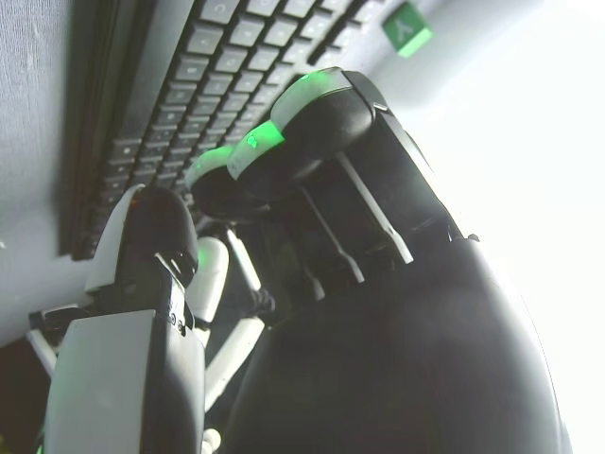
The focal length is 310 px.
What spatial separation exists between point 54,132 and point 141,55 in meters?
0.090

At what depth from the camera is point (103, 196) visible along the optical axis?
248 mm

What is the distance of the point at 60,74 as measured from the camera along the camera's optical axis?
15.1 cm

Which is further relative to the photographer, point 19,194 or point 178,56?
point 19,194

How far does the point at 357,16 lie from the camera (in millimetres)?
187

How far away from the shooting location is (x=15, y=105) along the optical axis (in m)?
0.152

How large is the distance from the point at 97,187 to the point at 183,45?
149 millimetres

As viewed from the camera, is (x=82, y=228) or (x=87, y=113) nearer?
(x=87, y=113)

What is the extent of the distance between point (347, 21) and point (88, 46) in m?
0.140

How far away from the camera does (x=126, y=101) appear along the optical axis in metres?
0.167

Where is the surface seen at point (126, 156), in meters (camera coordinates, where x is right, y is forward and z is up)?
(-0.137, 0.215, 0.059)

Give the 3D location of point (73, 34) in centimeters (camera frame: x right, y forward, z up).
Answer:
(-11.3, 13.6, 9.3)

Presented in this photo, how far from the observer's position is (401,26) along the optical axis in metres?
0.291

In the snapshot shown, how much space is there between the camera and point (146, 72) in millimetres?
154

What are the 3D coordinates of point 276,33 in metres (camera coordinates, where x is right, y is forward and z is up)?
(-0.026, 0.170, 0.114)

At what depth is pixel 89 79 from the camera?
0.161m

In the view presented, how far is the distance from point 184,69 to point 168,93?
0.019 m

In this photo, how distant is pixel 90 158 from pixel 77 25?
0.095 meters

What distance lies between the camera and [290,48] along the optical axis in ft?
0.615
